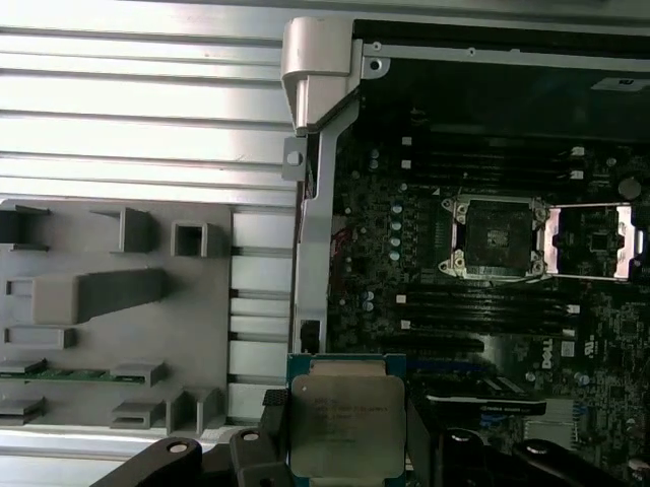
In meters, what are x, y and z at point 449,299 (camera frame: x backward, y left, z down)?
(-0.354, -0.111, 0.046)

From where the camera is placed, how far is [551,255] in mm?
343

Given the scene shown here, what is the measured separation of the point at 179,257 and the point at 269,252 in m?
0.08

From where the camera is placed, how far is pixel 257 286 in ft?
1.24

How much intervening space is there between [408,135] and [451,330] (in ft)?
0.57

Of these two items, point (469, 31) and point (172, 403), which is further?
point (172, 403)

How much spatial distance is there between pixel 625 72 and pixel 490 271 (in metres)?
0.18

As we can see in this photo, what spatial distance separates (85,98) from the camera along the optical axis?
0.38 metres

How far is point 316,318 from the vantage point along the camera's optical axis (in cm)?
20.6

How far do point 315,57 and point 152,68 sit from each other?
0.25 meters

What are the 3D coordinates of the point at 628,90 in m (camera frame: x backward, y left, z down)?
(-0.239, -0.183, -0.094)

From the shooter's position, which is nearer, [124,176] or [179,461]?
[179,461]

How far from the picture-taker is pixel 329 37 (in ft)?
0.68

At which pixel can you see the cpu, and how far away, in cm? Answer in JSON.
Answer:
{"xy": [346, 425], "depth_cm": 14.9}

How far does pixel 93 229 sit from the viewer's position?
372 millimetres

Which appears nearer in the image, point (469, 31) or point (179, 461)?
point (179, 461)

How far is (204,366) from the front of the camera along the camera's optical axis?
0.37m

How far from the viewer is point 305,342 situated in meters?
0.21
